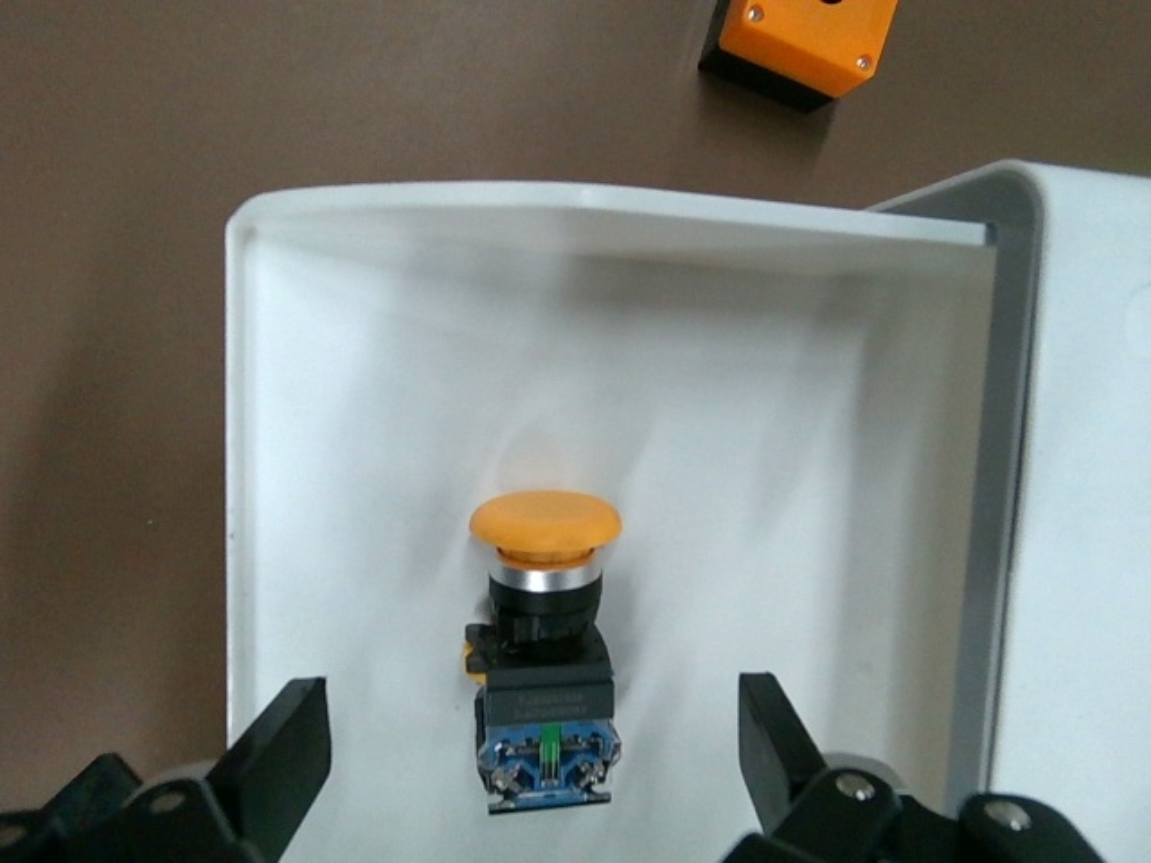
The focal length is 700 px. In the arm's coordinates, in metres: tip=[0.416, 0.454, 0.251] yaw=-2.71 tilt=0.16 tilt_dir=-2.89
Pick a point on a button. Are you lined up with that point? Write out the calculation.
Button: pixel (545, 651)
Spot straight below the gripper: (529, 668)
Error right in the picture: about 0.004 m
Error up in the picture: about 0.002 m
Picture right, in the arm's axes = (cos(yaw), sin(yaw)) = (cos(-2.71), sin(-2.71)) = (-0.908, -0.418)
Picture up, in the arm's axes = (-sin(yaw), cos(yaw)) = (0.418, -0.908)
Move = error right * picture right + error up * picture up = 0.004 * (-0.908, -0.418) + 0.002 * (0.418, -0.908) = (-0.003, -0.003) m
New position = tip + move = (0.416, 0.454) + (-0.003, -0.003) = (0.413, 0.451) m
Distance to move = sqrt((-0.003)^2 + (-0.003)^2) = 0.004 m
Lined up (within 0.02 m)? 0.004 < 0.02, so yes
